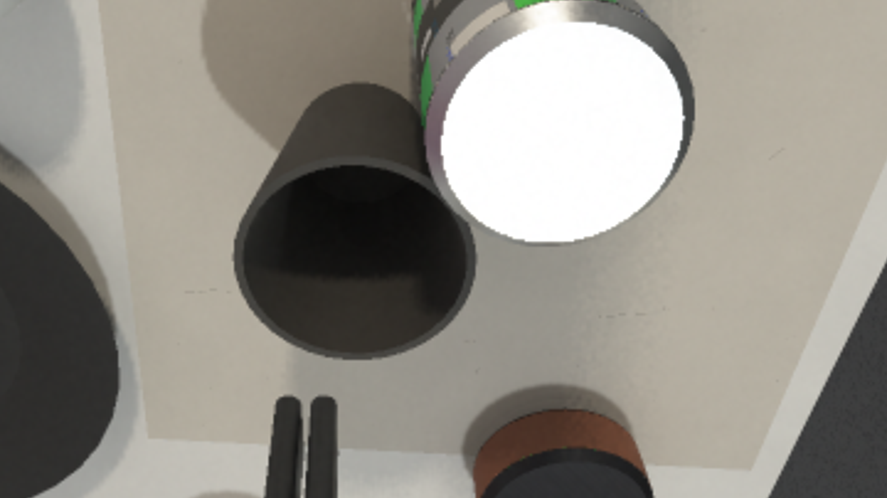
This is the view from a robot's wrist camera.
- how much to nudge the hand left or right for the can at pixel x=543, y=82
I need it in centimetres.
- right by 5.2 cm
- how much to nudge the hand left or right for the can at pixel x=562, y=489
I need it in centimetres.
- right by 10.3 cm
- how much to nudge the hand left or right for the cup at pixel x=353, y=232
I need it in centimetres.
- right by 0.6 cm
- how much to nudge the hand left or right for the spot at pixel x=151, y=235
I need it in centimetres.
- left by 8.2 cm
